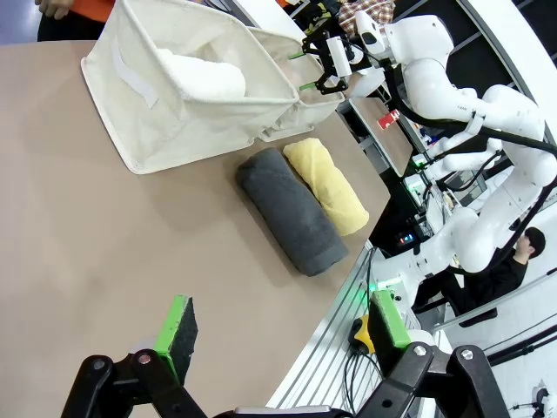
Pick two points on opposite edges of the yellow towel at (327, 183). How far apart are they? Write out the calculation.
Real size ≈ 21.4 cm
Endpoints: (299, 142), (359, 229)
Size in pixels = √((359 - 299)² + (229 - 142)²) = 106 px
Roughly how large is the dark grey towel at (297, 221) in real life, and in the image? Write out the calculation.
Real size ≈ 20.3 cm
Endpoints: (253, 156), (328, 267)
Size in pixels = √((328 - 253)² + (267 - 156)²) = 134 px
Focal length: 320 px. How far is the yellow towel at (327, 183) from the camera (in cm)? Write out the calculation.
Distance = focal length · real size / size in pixels = 320 · 21.4 / 106 = 64.6 cm
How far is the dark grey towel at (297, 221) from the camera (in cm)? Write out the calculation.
Distance = focal length · real size / size in pixels = 320 · 20.3 / 134 = 48.5 cm
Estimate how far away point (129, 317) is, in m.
0.282
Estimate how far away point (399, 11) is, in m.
3.504
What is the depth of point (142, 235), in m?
0.338
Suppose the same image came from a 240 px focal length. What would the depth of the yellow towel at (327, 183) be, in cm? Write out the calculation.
Distance = focal length · real size / size in pixels = 240 · 21.4 / 106 = 48.5 cm
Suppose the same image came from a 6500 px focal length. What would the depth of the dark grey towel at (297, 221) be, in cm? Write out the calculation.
Distance = focal length · real size / size in pixels = 6500 · 20.3 / 134 = 984.7 cm
